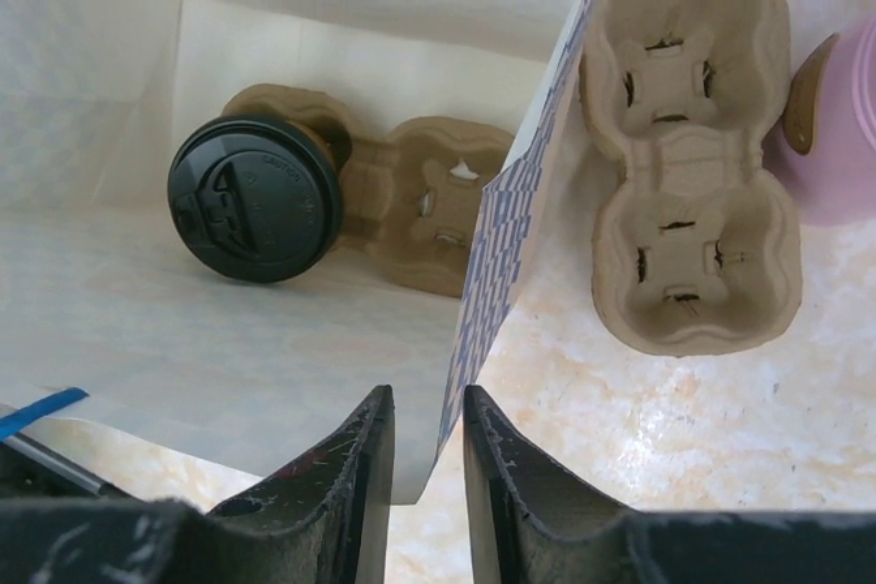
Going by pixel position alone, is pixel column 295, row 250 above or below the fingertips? above
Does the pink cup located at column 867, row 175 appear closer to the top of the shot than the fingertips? yes
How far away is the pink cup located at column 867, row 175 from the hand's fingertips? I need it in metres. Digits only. 0.236
